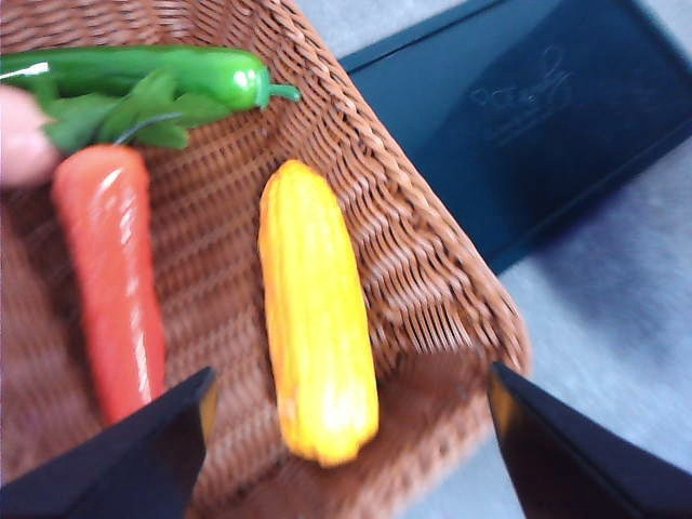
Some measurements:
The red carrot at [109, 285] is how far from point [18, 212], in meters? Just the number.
0.07
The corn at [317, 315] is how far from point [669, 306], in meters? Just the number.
0.23
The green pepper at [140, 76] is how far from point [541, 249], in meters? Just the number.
0.24
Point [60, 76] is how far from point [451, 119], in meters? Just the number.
0.22
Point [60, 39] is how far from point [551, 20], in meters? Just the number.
0.32
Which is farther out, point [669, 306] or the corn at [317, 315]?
point [669, 306]
